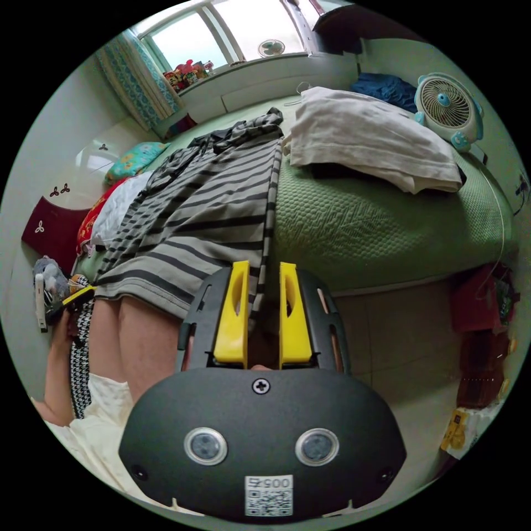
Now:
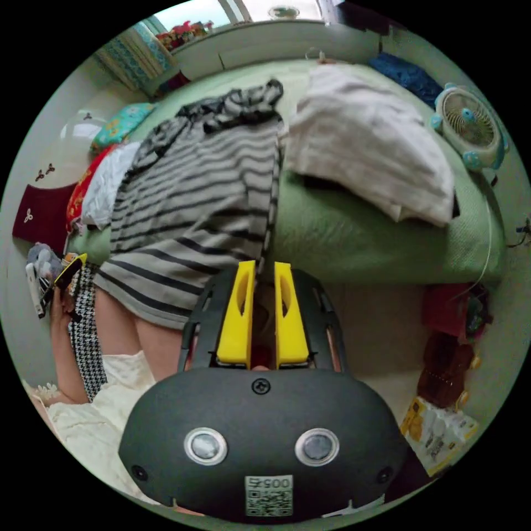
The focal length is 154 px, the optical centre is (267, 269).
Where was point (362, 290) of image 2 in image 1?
[385, 308]
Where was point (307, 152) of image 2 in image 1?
[311, 145]
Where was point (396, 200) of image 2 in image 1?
[406, 172]
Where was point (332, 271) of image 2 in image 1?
[357, 264]
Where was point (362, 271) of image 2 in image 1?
[390, 259]
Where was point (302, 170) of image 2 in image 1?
[309, 161]
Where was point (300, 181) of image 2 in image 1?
[308, 175]
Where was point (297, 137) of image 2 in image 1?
[299, 137]
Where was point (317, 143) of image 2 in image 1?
[319, 136]
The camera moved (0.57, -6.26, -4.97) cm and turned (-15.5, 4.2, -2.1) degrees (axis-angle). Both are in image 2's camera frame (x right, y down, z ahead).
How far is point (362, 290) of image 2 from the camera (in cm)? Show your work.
Match in image 1: (385, 308)
Lens distortion: too large to triangulate
Depth by eye ≈ 60.8 cm
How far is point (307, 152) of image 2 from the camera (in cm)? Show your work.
Match in image 1: (311, 145)
Lens distortion: too large to triangulate
Depth by eye ≈ 18.7 cm
